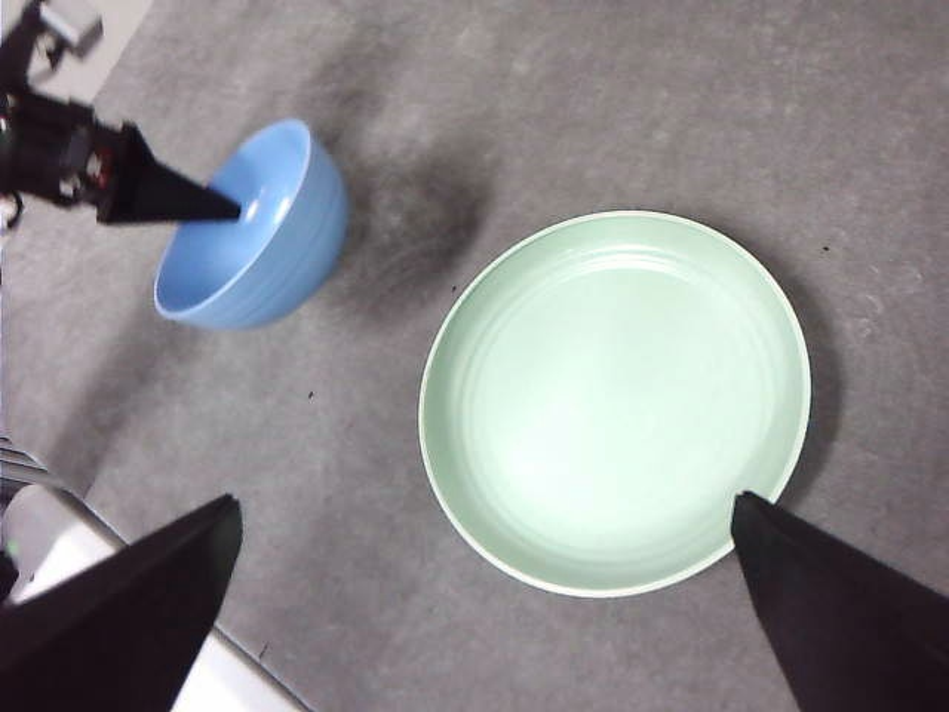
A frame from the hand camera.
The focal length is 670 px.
* **claw tip to the bowl at [258, 258] distance (centimeters):** 24
* **the green plate at [617, 377] horizontal side vs hand:** right
* **the green plate at [617, 377] distance along gripper axis (centimeters):** 22
